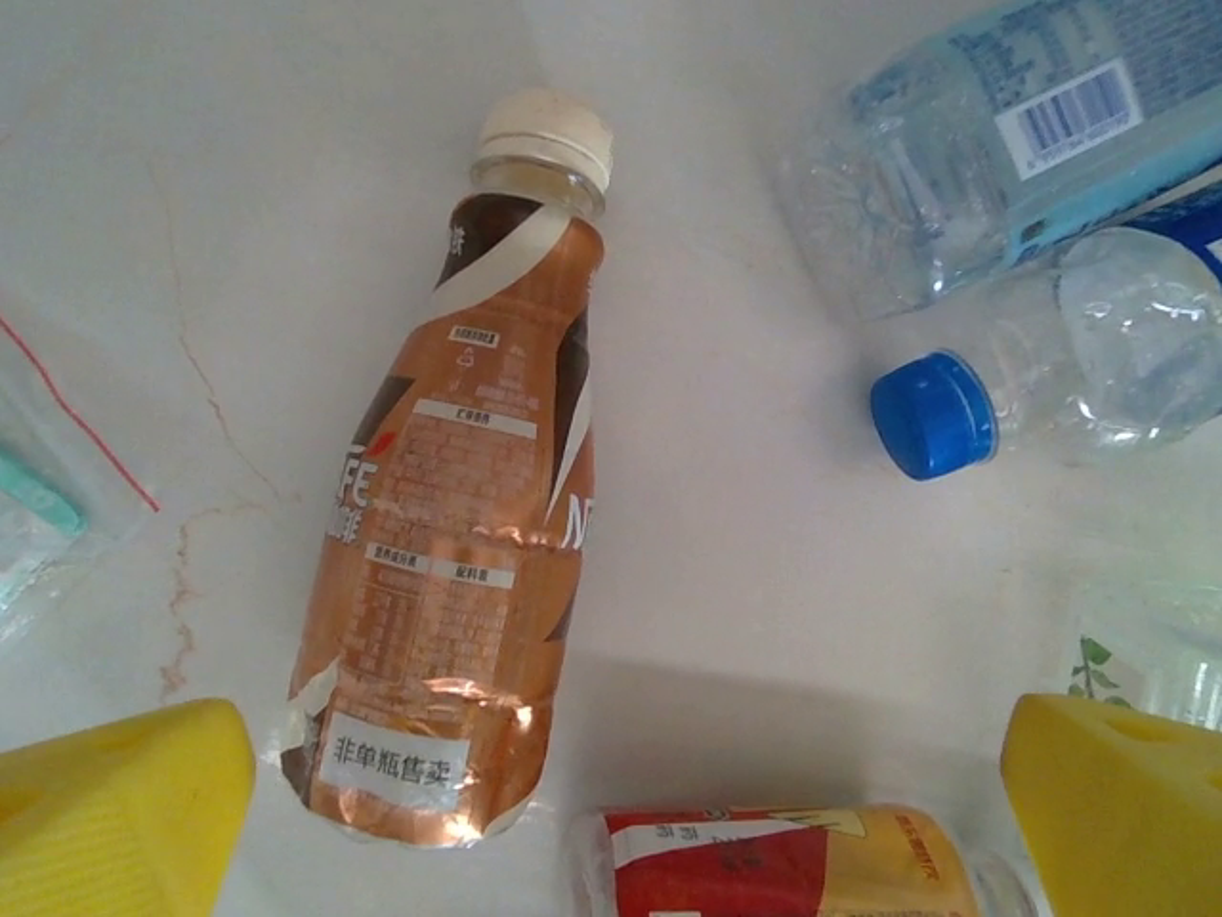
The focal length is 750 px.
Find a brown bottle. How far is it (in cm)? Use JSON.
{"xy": [459, 554], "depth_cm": 14.7}
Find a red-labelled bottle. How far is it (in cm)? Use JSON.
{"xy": [783, 860], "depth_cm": 17.4}
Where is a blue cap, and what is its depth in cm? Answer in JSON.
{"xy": [932, 417], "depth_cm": 18.2}
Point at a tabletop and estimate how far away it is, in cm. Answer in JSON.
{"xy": [764, 631], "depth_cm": 21.7}
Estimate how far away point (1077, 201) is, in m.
0.164
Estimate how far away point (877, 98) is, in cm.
16.5
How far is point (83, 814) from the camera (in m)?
0.067
